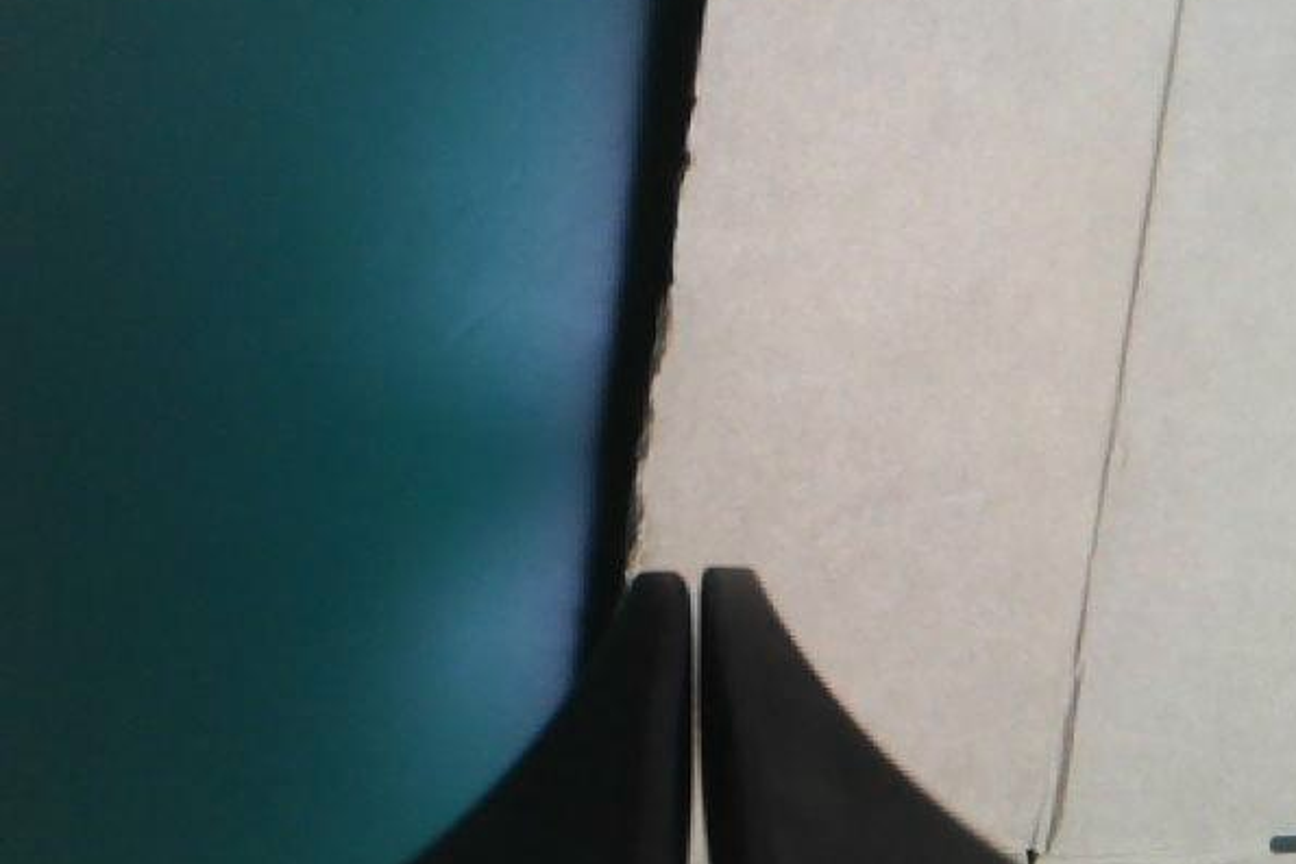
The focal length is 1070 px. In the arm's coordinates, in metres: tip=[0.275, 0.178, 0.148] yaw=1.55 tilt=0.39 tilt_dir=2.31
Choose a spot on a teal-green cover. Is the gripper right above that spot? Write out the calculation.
Teal-green cover: at (286, 379)
Where the gripper would land: (582, 510)
Error right in the image ~ -0.047 m
Error up in the image ~ 0.026 m
Image right, in the arm's axes = (cos(yaw), sin(yaw)) = (cos(1.55), sin(1.55)) = (0.021, 1.000)
Image up, in the arm's axes = (-sin(yaw), cos(yaw)) = (-1.000, 0.021)
Move = error right * image right + error up * image up = -0.047 * (0.021, 1.000) + 0.026 * (-1.000, 0.021) = (-0.027, -0.046) m
New position = tip + move = (0.275, 0.178) + (-0.027, -0.046) = (0.248, 0.132) m
Distance to move = sqrt((-0.027)**2 + (-0.046)**2) = 0.053 m
Lined up (within 0.02 m)? 0.053 >= 0.02, so no
